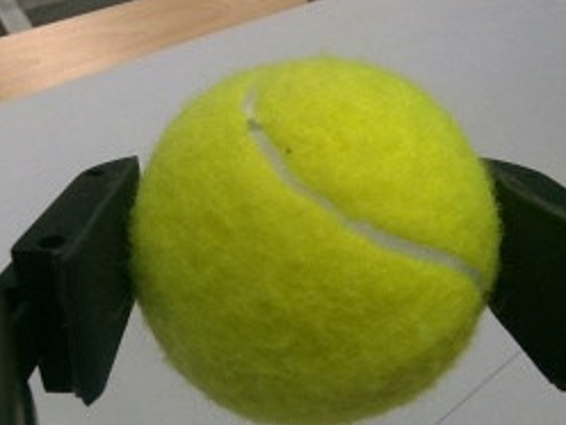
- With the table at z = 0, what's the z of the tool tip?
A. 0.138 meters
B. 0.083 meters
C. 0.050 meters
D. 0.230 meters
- A.
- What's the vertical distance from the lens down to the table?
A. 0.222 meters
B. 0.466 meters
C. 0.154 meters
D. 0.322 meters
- A.
